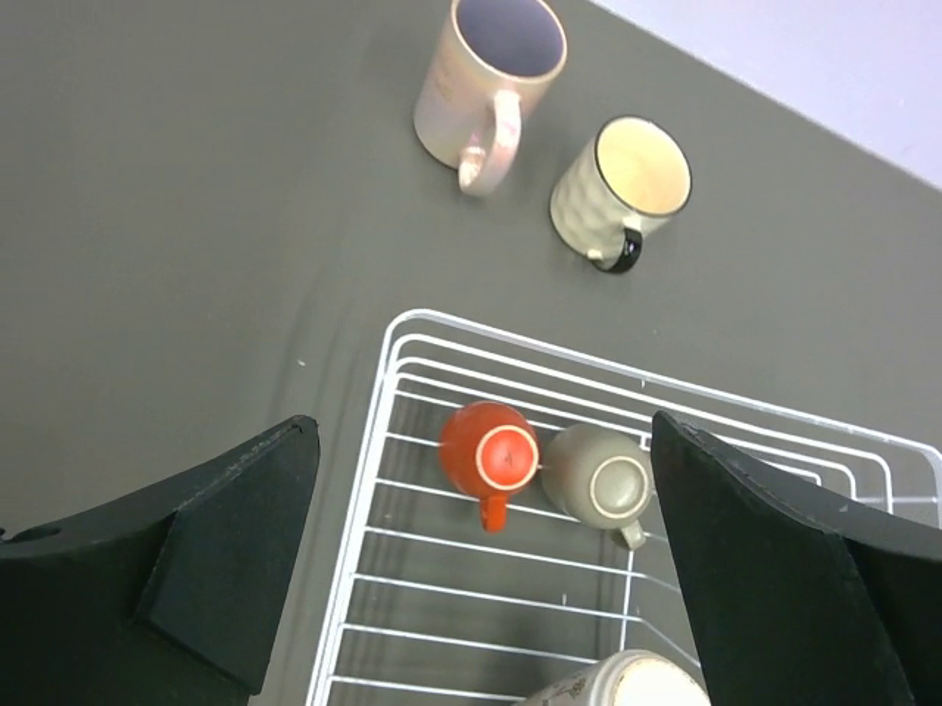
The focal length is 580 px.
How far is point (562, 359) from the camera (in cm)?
46.4
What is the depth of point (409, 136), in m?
0.477
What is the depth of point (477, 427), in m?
0.348
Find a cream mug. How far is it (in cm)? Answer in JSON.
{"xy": [482, 94], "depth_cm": 39.6}
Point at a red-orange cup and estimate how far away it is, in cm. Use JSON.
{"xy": [489, 455], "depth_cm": 33.8}
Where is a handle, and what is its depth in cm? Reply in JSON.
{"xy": [486, 162], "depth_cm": 40.5}
